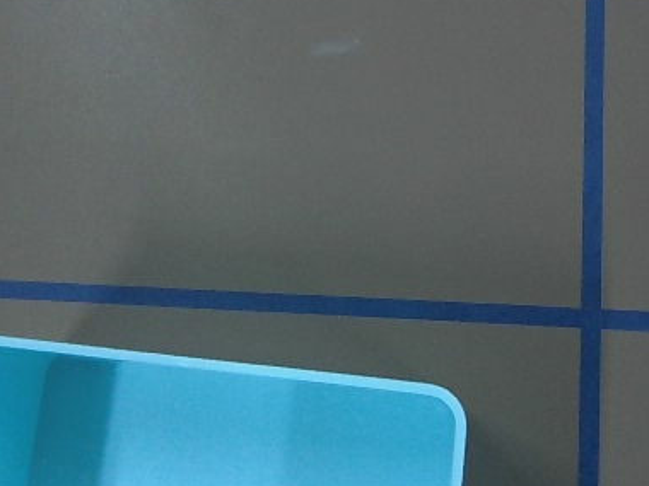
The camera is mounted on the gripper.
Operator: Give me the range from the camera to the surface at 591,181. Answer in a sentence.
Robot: I'd say 40.2 cm.
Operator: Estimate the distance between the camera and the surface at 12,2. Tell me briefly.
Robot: Somewhere near 48.8 cm.
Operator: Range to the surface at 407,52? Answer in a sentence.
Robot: Its depth is about 43.2 cm.
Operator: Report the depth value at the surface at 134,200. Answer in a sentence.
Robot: Its depth is about 45.7 cm.
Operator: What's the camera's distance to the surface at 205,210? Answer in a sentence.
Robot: I'd estimate 44.7 cm.
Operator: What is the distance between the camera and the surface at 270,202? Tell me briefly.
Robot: Close to 43.9 cm.
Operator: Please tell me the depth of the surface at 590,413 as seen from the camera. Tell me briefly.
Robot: Close to 39.0 cm.
